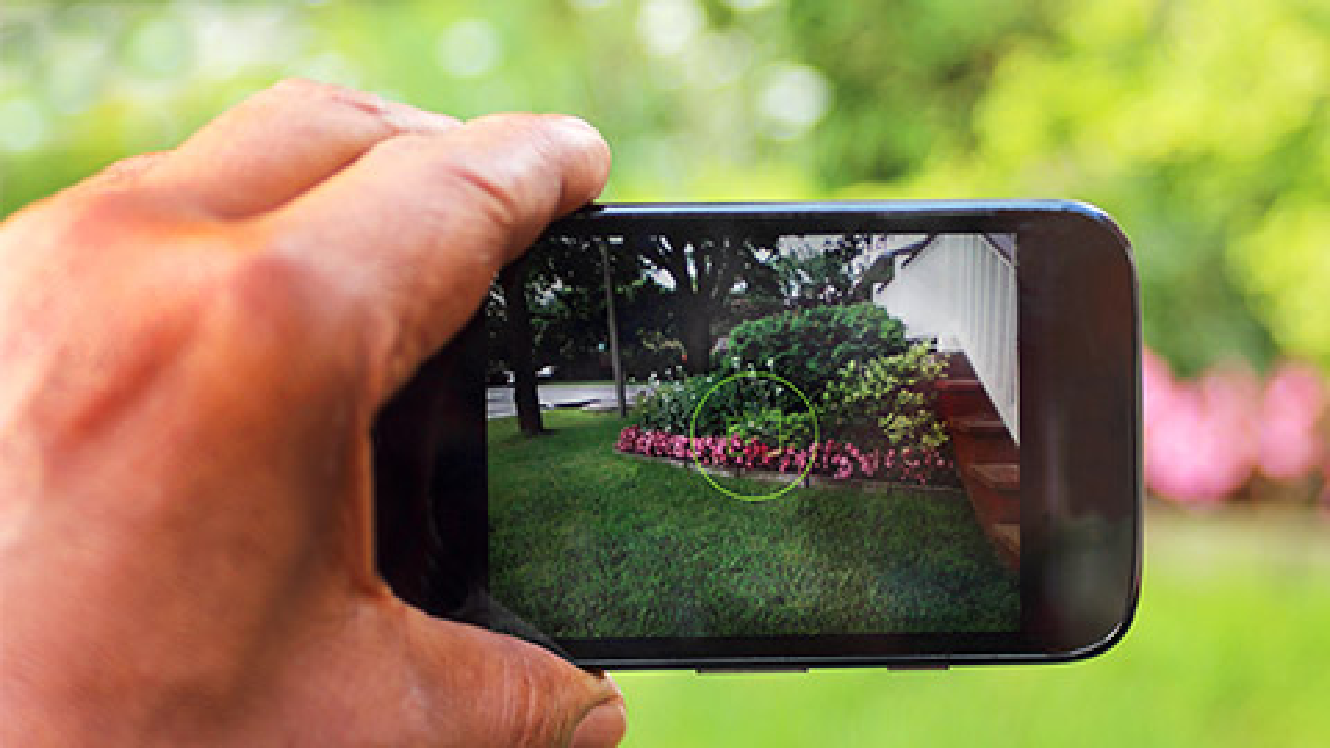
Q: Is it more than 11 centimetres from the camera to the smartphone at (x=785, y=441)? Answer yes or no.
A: yes
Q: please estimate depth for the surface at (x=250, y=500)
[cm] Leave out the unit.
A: 21.4
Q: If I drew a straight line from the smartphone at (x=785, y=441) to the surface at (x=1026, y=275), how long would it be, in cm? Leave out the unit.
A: 4.3
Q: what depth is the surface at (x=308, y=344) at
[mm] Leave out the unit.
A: 214
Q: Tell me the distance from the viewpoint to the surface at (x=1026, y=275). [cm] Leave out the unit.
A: 26.6
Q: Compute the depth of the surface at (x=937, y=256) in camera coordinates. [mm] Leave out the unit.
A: 266
